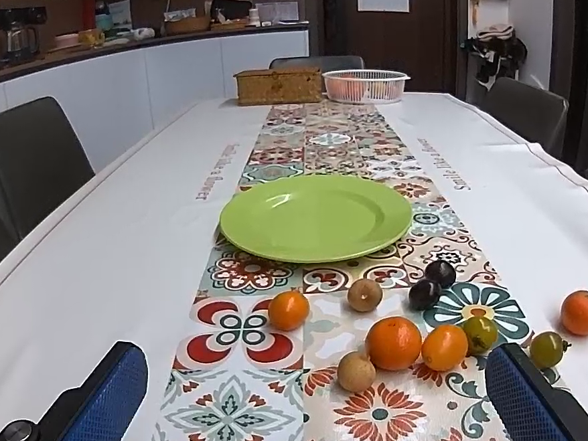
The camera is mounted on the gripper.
Query: How wide must the gripper open to fit around the large orange at (x=393, y=342)? (Unit: mm) Roughly is fine. Spell it out.
Result: Thirty-nine millimetres
Query: Of the large orange at (x=393, y=342) and the white basket, which has the smaller depth?
Result: The large orange
Query: What distance separates the wicker box at (x=296, y=83) from the camera? (Unit: mm) Roughly is fine. Spell it out.
Result: One thousand one hundred seventy millimetres
